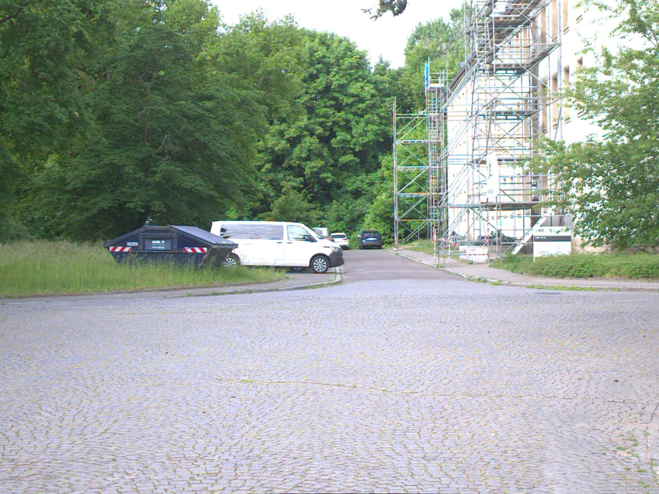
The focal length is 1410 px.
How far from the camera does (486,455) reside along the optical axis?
31.2ft

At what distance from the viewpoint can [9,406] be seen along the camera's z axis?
12.3 metres

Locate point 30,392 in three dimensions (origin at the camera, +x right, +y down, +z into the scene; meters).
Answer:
(-2.84, 1.37, 13.44)

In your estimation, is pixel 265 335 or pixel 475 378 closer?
pixel 475 378

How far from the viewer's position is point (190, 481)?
341 inches

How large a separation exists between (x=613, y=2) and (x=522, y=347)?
26463 millimetres

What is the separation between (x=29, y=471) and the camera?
9.11 meters

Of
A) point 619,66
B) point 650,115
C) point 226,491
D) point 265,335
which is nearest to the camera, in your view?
point 226,491

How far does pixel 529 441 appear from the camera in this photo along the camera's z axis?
1009 cm

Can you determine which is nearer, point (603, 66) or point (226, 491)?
point (226, 491)

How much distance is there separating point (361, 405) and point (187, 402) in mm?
1550

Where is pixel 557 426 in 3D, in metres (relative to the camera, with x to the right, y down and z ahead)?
(1.76, 1.38, 10.90)

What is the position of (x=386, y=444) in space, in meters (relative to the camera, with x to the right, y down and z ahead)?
(0.40, 1.38, 9.89)

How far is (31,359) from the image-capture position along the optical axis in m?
16.9

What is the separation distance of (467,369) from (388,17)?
5.14 meters

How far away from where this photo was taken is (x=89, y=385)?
45.0 ft

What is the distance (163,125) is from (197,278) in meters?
33.8

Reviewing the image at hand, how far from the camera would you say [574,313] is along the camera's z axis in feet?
80.4

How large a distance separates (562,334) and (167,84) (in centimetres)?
5340

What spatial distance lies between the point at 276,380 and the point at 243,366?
1550 mm

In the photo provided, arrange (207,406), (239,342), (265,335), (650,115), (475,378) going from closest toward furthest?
(207,406) → (475,378) → (239,342) → (265,335) → (650,115)

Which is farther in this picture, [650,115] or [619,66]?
[619,66]

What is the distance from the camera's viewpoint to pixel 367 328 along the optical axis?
20833 mm
